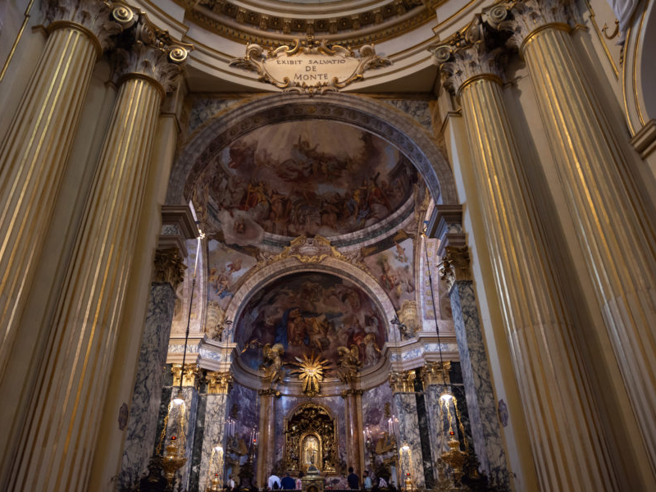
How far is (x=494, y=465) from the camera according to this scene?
5.59 metres

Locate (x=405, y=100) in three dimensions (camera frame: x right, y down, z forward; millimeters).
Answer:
(1511, -2848, 9264)

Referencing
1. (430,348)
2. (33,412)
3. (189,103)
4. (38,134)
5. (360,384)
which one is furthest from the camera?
(360,384)

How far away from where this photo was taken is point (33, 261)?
16.4 feet

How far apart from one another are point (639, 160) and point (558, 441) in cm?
336

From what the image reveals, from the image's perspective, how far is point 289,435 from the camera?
1795 centimetres

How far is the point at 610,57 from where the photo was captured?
6289 millimetres

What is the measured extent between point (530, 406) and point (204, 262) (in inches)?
489

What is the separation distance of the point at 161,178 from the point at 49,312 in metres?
2.94

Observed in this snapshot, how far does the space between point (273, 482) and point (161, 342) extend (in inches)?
434

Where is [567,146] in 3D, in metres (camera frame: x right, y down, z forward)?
(2.89, -1.21, 5.80)

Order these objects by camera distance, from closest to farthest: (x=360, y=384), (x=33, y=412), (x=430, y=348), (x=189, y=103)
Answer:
(x=33, y=412) → (x=189, y=103) → (x=430, y=348) → (x=360, y=384)

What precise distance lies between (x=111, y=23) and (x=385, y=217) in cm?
1104

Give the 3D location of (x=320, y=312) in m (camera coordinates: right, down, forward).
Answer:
(-0.32, 2.67, 18.83)

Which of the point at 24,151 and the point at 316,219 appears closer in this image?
the point at 24,151

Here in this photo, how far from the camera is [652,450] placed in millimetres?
4277

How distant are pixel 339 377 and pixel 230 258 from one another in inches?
255

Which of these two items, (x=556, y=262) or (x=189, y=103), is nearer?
(x=556, y=262)

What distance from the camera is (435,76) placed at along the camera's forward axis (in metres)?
8.94

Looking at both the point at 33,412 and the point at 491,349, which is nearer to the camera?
the point at 33,412

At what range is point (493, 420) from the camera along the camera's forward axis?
5857mm

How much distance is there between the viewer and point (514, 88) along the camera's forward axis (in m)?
7.61

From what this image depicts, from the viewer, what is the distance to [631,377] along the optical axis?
457 centimetres
